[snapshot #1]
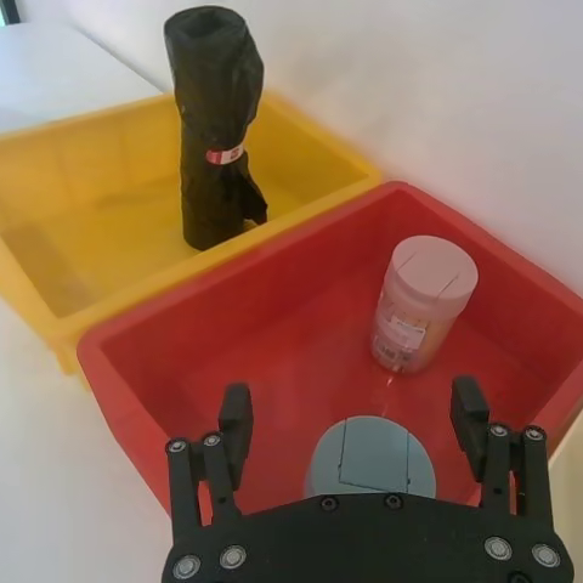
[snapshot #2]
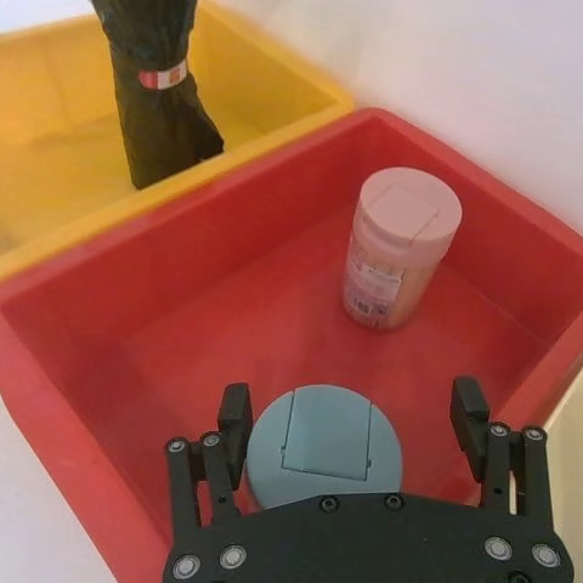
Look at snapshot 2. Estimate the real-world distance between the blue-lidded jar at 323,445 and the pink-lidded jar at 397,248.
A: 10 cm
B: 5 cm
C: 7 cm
A
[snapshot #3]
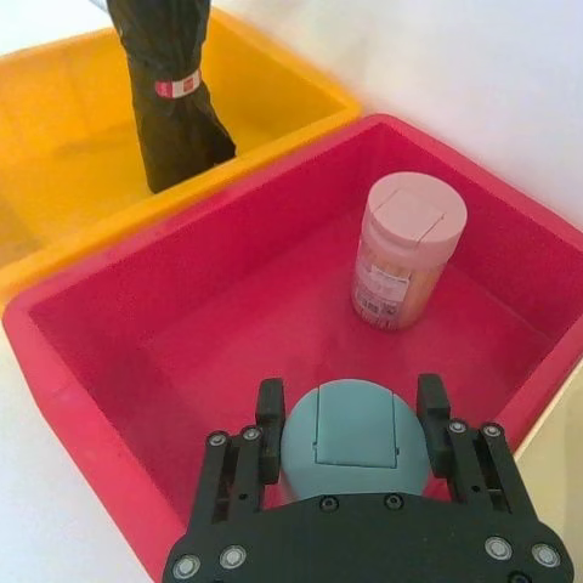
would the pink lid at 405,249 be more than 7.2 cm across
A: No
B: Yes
A
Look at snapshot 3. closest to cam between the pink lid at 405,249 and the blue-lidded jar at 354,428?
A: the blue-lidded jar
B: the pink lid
A
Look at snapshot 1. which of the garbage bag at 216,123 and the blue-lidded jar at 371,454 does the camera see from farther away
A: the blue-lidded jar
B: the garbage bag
B
